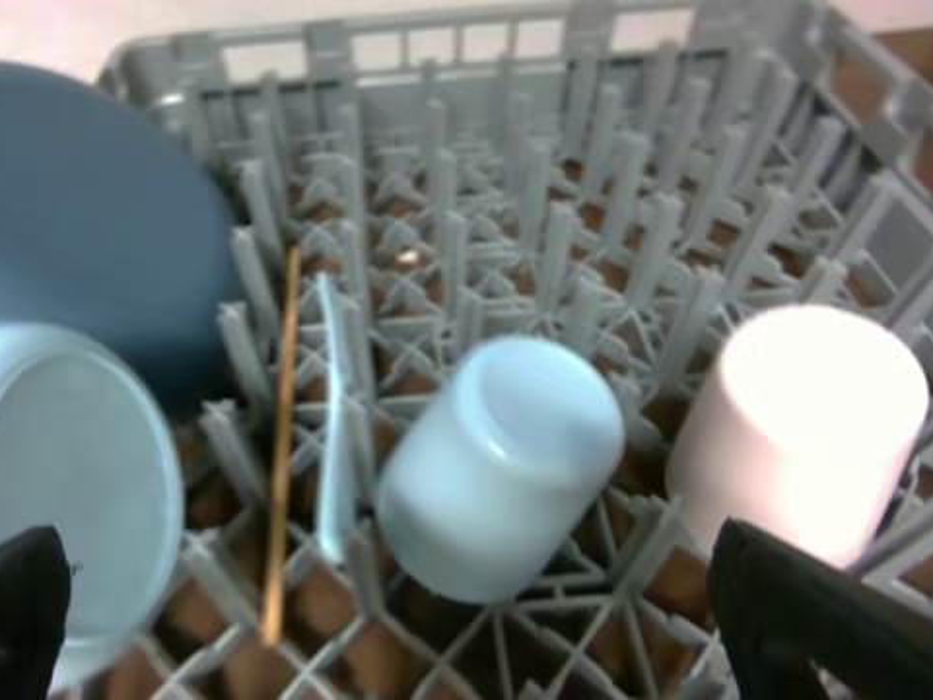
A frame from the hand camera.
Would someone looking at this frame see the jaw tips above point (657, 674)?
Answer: yes
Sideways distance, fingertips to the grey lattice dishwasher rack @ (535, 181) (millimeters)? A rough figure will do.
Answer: right 84mm
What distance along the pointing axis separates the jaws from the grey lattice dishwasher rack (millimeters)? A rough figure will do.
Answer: about 308mm
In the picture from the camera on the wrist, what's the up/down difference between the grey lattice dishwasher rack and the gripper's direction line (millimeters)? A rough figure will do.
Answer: up 5mm
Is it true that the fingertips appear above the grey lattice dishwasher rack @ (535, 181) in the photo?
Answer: no
